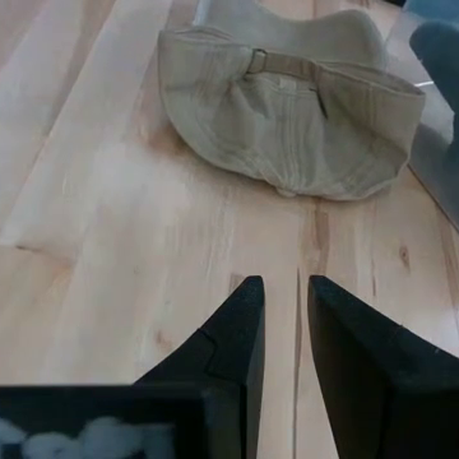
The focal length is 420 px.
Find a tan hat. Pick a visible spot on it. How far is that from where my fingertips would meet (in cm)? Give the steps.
Where the fingertips would meet: pixel (294, 300), depth ≈ 10.9 cm
Tan hat: pixel (288, 109), depth ≈ 32.9 cm
Forward = object depth − fingertip depth = 32.9 − 10.9 = 22.0 cm
Right of the fingertips ≈ 1.7 cm
Down from the fingertips ≈ -11.4 cm
Distance = √(forward² + right² + down²) = √(22.0² + 1.7² + (-11.4)²) = 24.8 cm
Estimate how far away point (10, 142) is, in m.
0.26
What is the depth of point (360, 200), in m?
0.32
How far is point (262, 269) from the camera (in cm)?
26.4
